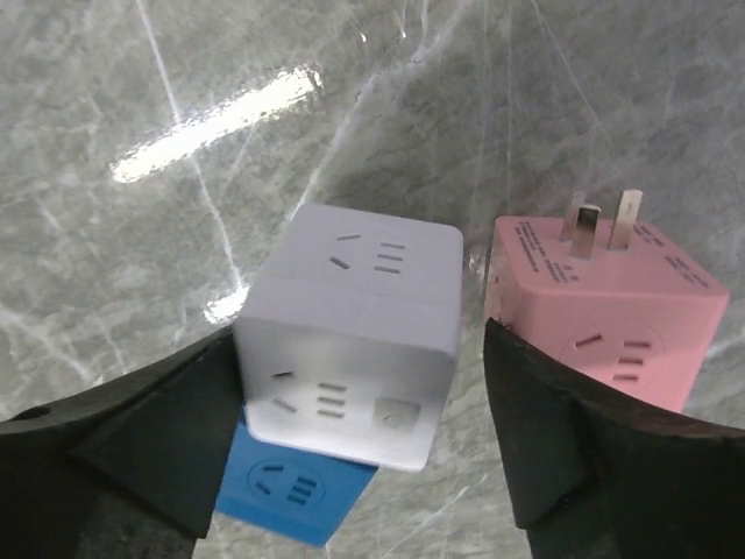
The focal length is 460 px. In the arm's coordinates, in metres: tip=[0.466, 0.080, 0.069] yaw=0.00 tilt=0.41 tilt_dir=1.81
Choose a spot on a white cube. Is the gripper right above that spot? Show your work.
White cube: at (350, 338)
Spot straight below the gripper: (364, 333)
Error right in the image ~ 0.001 m
Error up in the image ~ 0.018 m
Image right, in the arm's axes = (cos(yaw), sin(yaw)) = (cos(0.00), sin(0.00)) = (1.000, 0.000)
Image up, in the arm's axes = (-sin(yaw), cos(yaw)) = (0.000, 1.000)
Move = error right * image right + error up * image up = 0.001 * (1.000, 0.000) + 0.018 * (0.000, 1.000) = (0.001, 0.018) m
New position = tip + move = (0.466, 0.080) + (0.001, 0.018) = (0.467, 0.098) m
Length of the move = sqrt(0.001**2 + 0.018**2) = 0.018 m
Lined up (within 0.02 m)? 0.018 < 0.02, so yes
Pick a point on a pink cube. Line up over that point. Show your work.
Pink cube: at (607, 315)
Spot straight below the gripper: (364, 333)
Error right in the image ~ 0.071 m
Error up in the image ~ 0.015 m
Image right, in the arm's axes = (cos(yaw), sin(yaw)) = (cos(0.00), sin(0.00)) = (1.000, 0.000)
Image up, in the arm's axes = (-sin(yaw), cos(yaw)) = (0.000, 1.000)
Move = error right * image right + error up * image up = 0.071 * (1.000, 0.000) + 0.015 * (0.000, 1.000) = (0.071, 0.015) m
New position = tip + move = (0.466, 0.080) + (0.071, 0.015) = (0.537, 0.095) m
Length of the move = sqrt(0.071**2 + 0.015**2) = 0.073 m
Lined up before moving (within 0.02 m)? 0.073 >= 0.02, so no
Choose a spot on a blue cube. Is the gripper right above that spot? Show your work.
Blue cube: at (291, 489)
Spot straight below the gripper: (364, 333)
Error right in the image ~ -0.030 m
Error up in the image ~ -0.073 m
Image right, in the arm's axes = (cos(yaw), sin(yaw)) = (cos(0.00), sin(0.00)) = (1.000, 0.000)
Image up, in the arm's axes = (-sin(yaw), cos(yaw)) = (0.000, 1.000)
Move = error right * image right + error up * image up = -0.030 * (1.000, 0.000) + (-0.073) * (0.000, 1.000) = (-0.030, -0.073) m
New position = tip + move = (0.466, 0.080) + (-0.030, -0.073) = (0.436, 0.007) m
Length of the move = sqrt((-0.030)**2 + (-0.073)**2) = 0.079 m
Lined up (within 0.02 m)? 0.079 >= 0.02, so no
